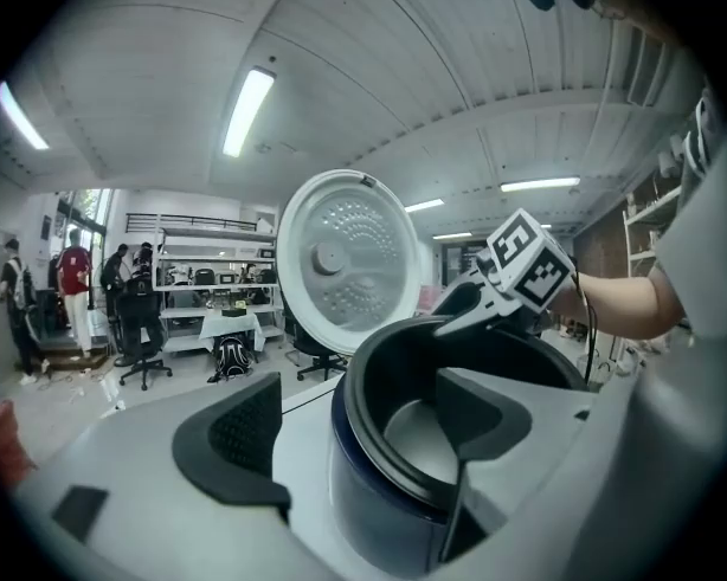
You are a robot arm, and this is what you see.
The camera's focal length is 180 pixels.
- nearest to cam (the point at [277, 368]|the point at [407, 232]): The point at [407, 232]
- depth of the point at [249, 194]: 2.88 m
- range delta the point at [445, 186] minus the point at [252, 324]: 0.99 m
